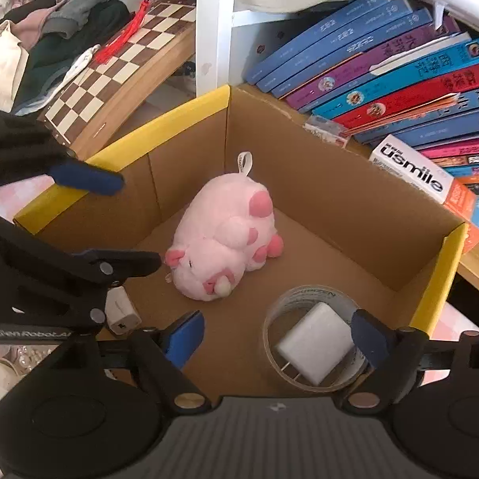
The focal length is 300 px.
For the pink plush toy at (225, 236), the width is 95mm.
